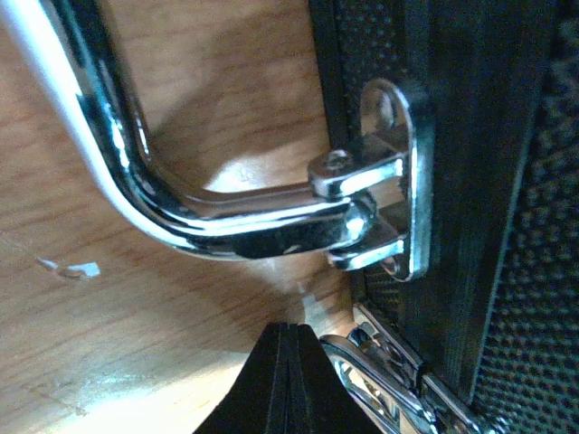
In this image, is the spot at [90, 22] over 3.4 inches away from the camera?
Nope
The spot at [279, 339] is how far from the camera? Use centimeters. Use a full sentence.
From the lens, the spot at [279, 339] is about 8.2 centimeters away.
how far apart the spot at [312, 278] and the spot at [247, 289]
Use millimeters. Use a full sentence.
The direct distance between the spot at [312, 278] and the spot at [247, 289] works out to 18 millimeters.
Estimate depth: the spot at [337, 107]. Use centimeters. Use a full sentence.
Measured from the camera, the spot at [337, 107] is 6.7 centimeters away.
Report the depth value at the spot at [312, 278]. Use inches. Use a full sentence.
The distance from the camera to the spot at [312, 278] is 3.6 inches.
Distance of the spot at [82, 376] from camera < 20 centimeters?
Yep
